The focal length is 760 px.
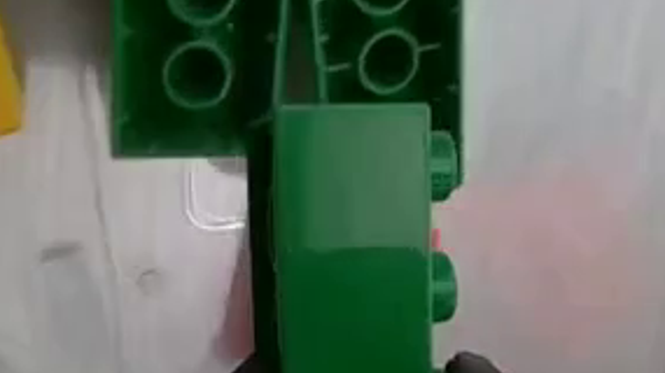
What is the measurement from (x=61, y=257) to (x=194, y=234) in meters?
0.033

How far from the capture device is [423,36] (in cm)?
15.7

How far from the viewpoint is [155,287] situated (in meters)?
0.193

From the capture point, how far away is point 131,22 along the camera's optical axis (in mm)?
144

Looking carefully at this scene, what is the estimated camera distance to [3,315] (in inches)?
7.18

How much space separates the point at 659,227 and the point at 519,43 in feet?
0.286

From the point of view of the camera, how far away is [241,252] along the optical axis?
19.8cm

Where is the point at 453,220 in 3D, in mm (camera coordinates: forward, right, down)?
(216, 34, 10)

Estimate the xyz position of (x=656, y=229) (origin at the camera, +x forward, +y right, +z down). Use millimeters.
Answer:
(244, 102, 14)

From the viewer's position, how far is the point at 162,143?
15.5 centimetres

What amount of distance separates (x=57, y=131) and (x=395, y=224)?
102mm

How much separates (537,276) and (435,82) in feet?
0.327

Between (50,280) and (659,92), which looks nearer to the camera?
(50,280)

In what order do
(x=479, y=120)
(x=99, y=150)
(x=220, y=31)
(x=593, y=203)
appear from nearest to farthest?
(x=220, y=31)
(x=99, y=150)
(x=479, y=120)
(x=593, y=203)

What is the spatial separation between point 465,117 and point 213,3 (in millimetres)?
83

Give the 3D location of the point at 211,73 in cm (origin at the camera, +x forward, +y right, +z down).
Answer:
(15.2, -2.4, -2.2)

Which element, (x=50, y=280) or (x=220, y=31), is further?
(x=50, y=280)

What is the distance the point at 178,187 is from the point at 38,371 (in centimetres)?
6.4

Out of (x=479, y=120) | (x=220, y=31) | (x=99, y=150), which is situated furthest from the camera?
(x=479, y=120)

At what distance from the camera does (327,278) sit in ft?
0.311

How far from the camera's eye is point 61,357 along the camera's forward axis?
19.3 centimetres

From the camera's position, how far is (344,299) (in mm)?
95

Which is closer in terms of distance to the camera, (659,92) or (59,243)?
(59,243)
